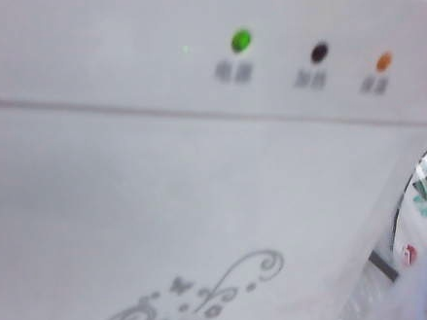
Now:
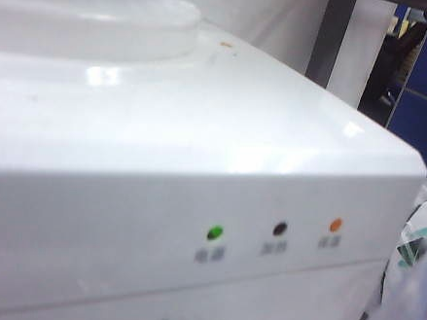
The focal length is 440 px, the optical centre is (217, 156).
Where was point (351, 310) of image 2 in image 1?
[388, 189]
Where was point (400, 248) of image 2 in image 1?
[416, 183]
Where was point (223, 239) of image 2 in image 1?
[251, 53]
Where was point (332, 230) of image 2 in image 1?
[379, 68]
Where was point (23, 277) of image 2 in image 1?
out of view
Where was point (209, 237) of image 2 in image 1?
[234, 47]
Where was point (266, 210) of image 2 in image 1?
[306, 20]
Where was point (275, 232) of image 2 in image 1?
[313, 57]
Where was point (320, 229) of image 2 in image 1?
[366, 64]
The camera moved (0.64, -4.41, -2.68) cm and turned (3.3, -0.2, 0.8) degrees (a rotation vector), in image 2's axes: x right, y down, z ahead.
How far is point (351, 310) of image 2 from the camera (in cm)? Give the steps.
Same point in image 1: (388, 189)
Lens distortion: small
Without the rotation = (388, 189) rotated by (-3.3, 0.2, -0.8) degrees = (391, 212)
Disparity in y = 212 - 310 = -98 px
Pixels from centre = 212 - 156 = 56 px
Depth = (focal length · move down - pixels from centre · move ahead) / disparity = (440 · (-4.41) - 56 · (-2.68)) / (-98) = (-1940.4 - (-150.08)) / (-98) = -1790.32 / (-98) = 18.3 cm
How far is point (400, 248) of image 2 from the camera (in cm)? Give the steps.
Same point in image 1: (416, 183)
Lens distortion: small
Without the rotation = (416, 183) rotated by (-3.3, 0.2, -0.8) degrees = (419, 206)
Disparity in y = 206 - 248 = -42 px
Pixels from centre = 206 - 156 = 50 px
Depth = (focal length · move down - pixels from centre · move ahead) / disparity = (440 · (-4.41) - 50 · (-2.68)) / (-42) = (-1940.4 - (-134)) / (-42) = -1806.4 / (-42) = 43.0 cm
